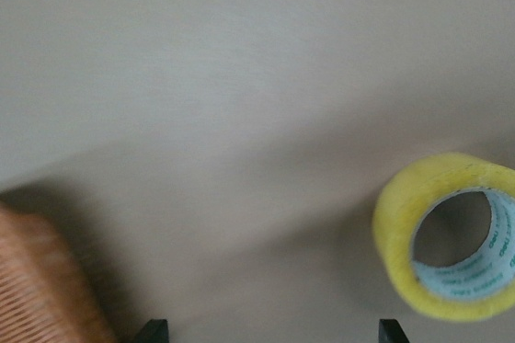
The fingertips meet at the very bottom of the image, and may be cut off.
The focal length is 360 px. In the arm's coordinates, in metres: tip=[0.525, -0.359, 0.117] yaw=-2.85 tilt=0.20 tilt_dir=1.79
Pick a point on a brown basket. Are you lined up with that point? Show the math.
Brown basket: pixel (46, 308)
Going straight down, the gripper lands at: (285, 230)
Gap right in the picture ~ -0.147 m
Gap up in the picture ~ -0.022 m
Picture right, in the arm's axes = (cos(yaw), sin(yaw)) = (cos(-2.85), sin(-2.85)) = (-0.958, -0.287)
Picture up, in the arm's axes = (-sin(yaw), cos(yaw)) = (0.287, -0.958)
Move = gap right * picture right + gap up * picture up = -0.147 * (-0.958, -0.287) + (-0.022) * (0.287, -0.958) = (0.135, 0.063) m
New position = tip + move = (0.525, -0.359) + (0.135, 0.063) = (0.660, -0.296) m
Length of the move = sqrt(0.135**2 + 0.063**2) = 0.149 m
Lined up (within 0.02 m)? 0.149 >= 0.02, so no
